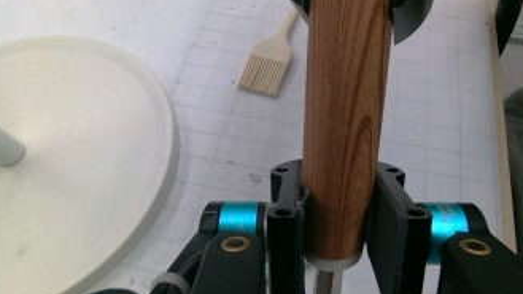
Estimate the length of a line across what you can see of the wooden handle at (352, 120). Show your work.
Physical size ≈ 1.7 cm
Edges: (304, 118), (380, 122)
Apparent size = √((380 − 304)² + (122 − 118)²) = 76 px
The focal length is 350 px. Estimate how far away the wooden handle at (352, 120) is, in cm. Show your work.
Distance = focal length × physical size ÷ apparent size = 350 × 1.7 ÷ 76 = 7.8 cm
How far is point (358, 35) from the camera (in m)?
0.072
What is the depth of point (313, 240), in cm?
8.2
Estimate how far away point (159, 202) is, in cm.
21.5
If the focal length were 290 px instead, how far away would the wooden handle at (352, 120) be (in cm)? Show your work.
Distance = focal length × physical size ÷ apparent size = 290 × 1.7 ÷ 76 = 6.5 cm
